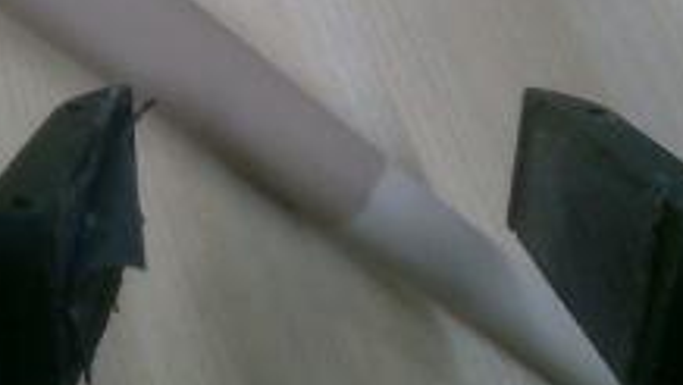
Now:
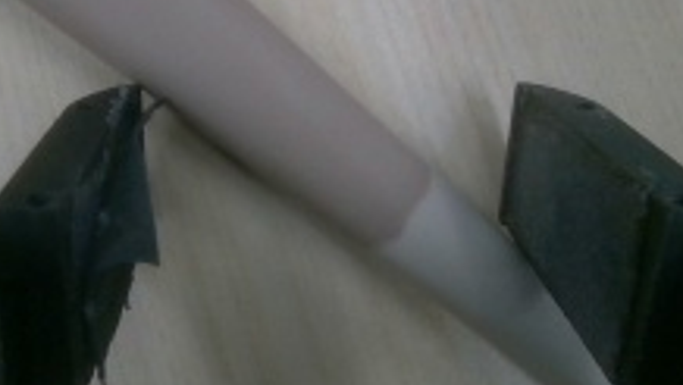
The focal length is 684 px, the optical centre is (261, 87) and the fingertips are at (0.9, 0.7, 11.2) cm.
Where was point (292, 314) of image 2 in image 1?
[274, 307]
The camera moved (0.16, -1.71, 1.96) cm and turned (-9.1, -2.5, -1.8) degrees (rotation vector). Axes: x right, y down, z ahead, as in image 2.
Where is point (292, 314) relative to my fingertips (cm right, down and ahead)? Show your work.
Match in image 1: (274, 307)
Lens distortion: small
With the camera's turn undone = (274, 307) rotated by (9.1, 2.5, 1.8) degrees = (298, 193)
Parallax in y = 193 − 314 = -121 px
Pixels from centre = 193 − 87 = 106 px
Depth = (focal length × move down − pixels from centre × move ahead) / parallax = (684 × (-1.71) − 106 × 1.96) / (-121) = (-1169.64 − 207.76) / (-121) = -1377.4 / (-121) = 11.4 cm
Right of the camera = (x − centre x) × depth / focal length = (292 − 261) × 11.4 / 684 = 0.5 cm
Down from the camera = (y − centre y) × depth / focal length = (314 − 87) × 11.4 / 684 = 3.8 cm
Offset = (right, down, depth) − fingertips = (0.5, 3.8, 11.4) − (0.9, 0.7, 11.2) = (-0.4, 3.1, 0.2) cm
Would closing now pinch that exact spot? no
